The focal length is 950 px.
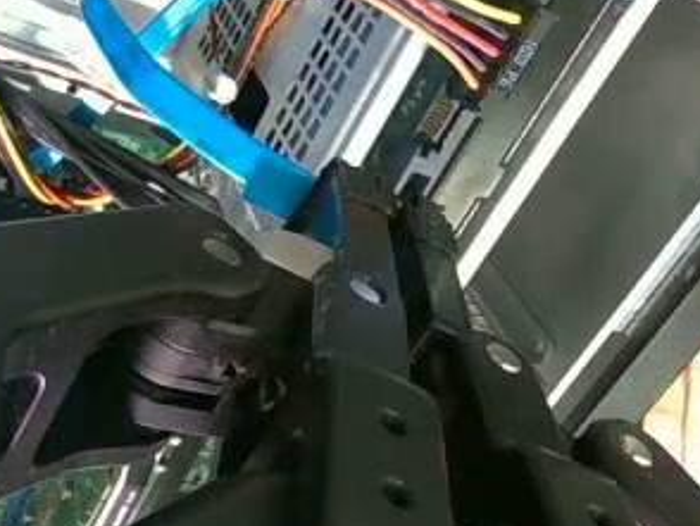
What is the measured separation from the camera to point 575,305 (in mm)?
263

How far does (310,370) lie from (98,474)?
10.50 inches

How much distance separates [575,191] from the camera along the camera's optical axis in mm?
280

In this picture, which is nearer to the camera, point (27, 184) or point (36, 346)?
point (36, 346)

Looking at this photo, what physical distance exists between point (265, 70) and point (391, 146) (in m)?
0.068

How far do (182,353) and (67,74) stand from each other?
0.177m

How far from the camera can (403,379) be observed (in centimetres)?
10.8

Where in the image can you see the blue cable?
(165,86)

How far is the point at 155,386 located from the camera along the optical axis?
113 mm

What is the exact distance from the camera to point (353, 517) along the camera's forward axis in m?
0.078

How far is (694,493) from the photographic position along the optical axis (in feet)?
0.395

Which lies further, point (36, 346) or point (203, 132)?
point (203, 132)

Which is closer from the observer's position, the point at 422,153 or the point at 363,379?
the point at 363,379

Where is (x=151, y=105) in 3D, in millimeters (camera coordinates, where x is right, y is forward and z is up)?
(-34, 161, 27)

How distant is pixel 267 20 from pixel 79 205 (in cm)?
9.5

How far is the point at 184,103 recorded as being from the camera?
6.30 inches

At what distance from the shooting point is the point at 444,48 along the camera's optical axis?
190 mm

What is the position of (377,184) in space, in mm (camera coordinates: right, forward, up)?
(5, 163, 13)
